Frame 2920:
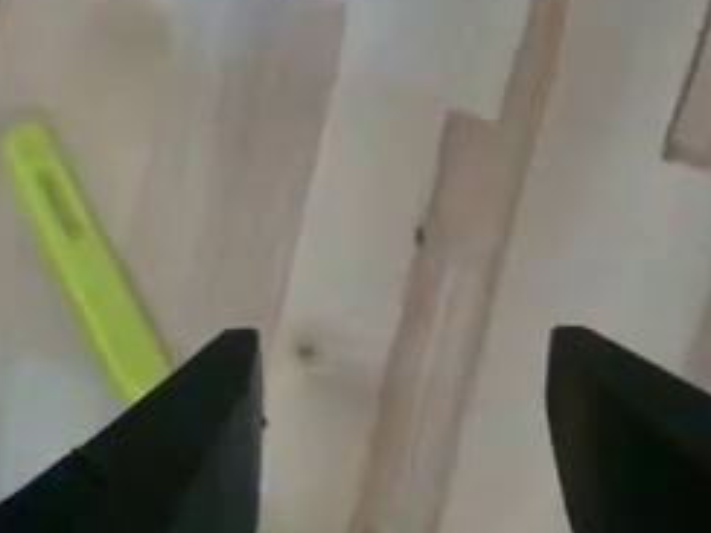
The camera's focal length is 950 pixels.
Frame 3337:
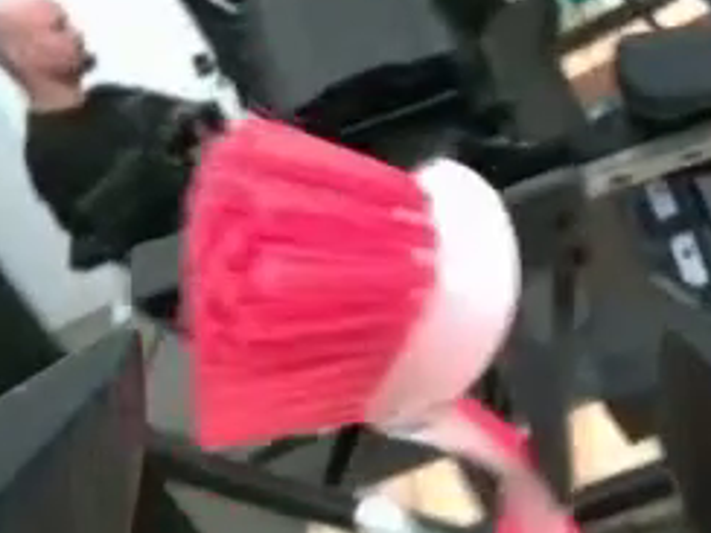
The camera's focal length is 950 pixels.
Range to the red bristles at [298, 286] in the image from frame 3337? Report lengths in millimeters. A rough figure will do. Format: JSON {"value_mm": 143}
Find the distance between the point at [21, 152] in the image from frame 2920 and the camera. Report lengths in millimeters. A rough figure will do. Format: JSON {"value_mm": 238}
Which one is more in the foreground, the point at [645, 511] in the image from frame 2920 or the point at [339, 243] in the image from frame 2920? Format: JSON {"value": "point at [645, 511] in the image from frame 2920"}
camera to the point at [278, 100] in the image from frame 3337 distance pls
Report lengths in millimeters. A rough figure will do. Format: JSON {"value_mm": 220}
